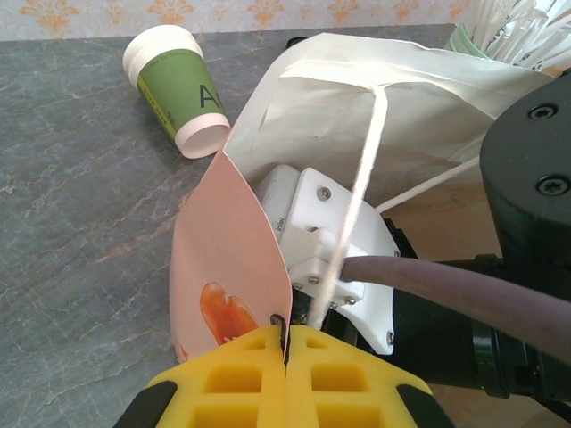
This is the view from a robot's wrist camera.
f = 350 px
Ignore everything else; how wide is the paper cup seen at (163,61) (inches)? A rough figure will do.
3 inches.
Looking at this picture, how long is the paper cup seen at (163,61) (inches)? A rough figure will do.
6 inches.
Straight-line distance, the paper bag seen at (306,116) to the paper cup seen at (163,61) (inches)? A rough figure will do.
12 inches.
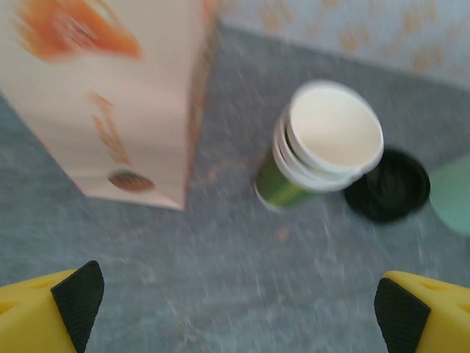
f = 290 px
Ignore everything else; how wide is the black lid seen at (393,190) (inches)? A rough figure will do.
3 inches.
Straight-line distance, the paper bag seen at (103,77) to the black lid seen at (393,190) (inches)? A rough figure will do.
14 inches.
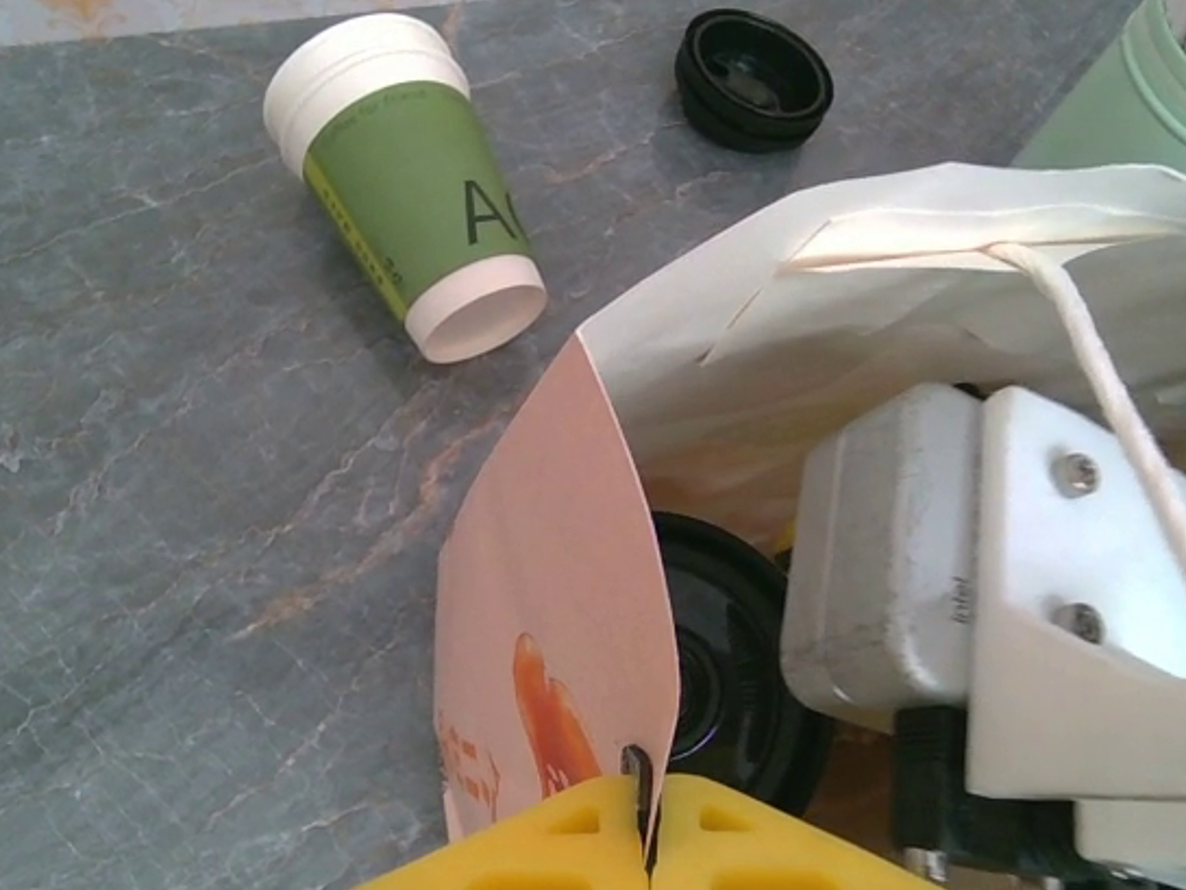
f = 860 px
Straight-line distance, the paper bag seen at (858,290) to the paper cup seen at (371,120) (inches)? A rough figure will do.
11 inches.
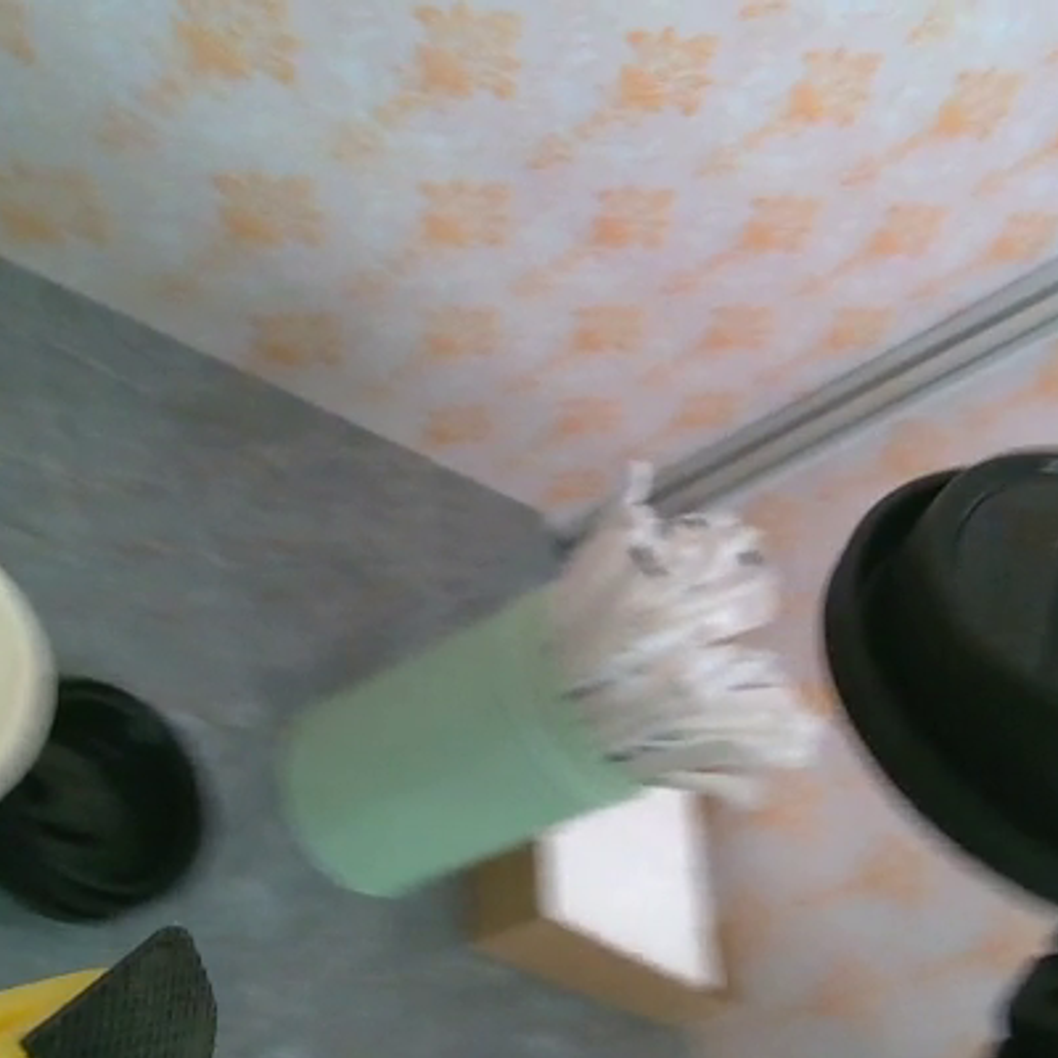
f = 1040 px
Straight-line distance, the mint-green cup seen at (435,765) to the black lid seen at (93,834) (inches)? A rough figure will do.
5 inches.
